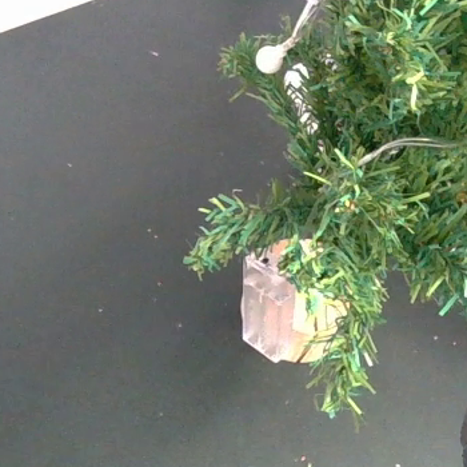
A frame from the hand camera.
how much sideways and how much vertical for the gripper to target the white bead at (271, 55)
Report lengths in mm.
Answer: 26 mm right / 40 mm up
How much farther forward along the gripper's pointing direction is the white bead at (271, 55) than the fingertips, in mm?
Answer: 239 mm
